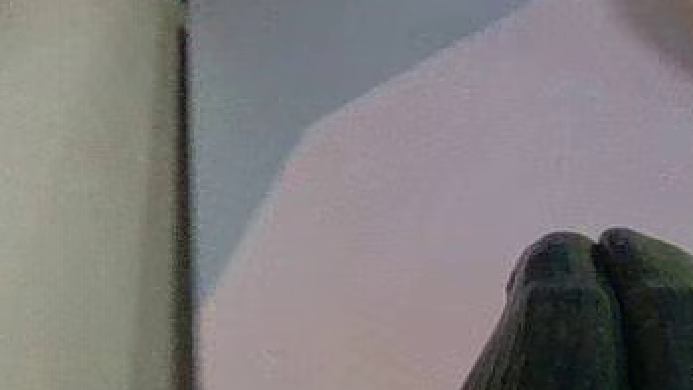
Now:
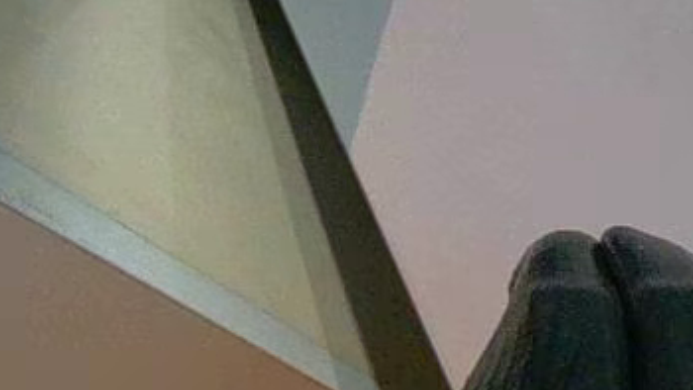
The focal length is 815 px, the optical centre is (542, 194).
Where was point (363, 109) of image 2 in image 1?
[237, 247]
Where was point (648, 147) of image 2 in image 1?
hidden
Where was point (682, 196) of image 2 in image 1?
out of view
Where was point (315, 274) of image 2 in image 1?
out of view
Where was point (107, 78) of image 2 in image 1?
out of view
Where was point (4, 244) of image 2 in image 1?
out of view
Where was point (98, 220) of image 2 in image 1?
out of view
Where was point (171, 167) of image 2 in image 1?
out of view
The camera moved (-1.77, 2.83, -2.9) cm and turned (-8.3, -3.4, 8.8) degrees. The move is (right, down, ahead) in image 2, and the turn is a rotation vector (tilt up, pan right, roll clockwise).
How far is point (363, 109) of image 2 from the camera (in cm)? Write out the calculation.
In image 1: (237, 247)
Lens distortion: small
Without the rotation = (237, 247) rotated by (8.3, 3.4, -8.8) degrees = (294, 171)
Disparity in x = 294 - 363 = -69 px
Pixels from centre = 294 - 542 = -248 px
Depth = (focal length · move right - pixels from centre · move ahead) / disparity = (815 · (-1.77) - (-248) · (-2.9)) / (-69) = (-1442.55 - 719.2) / (-69) = -2161.75 / (-69) = 31.3 cm
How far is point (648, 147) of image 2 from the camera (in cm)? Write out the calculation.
In image 1: hidden, so can't triangulate
Estimated depth ≈ 22.2 cm
